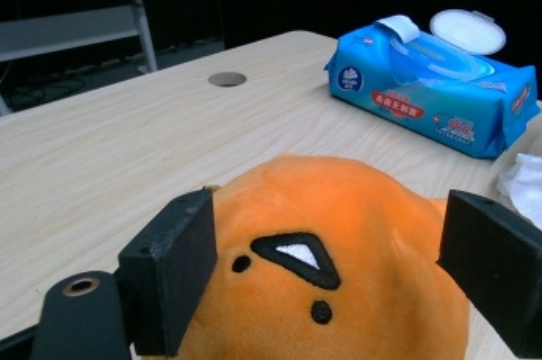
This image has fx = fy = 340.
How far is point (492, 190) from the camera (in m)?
0.295
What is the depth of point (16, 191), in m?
0.263
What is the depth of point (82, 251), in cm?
22.4
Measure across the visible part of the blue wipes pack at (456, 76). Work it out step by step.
True span ≈ 21.5 cm
Endpoints: (353, 31), (537, 112)
Apparent span = √((537 − 353)² + (112 − 31)²) = 201 px
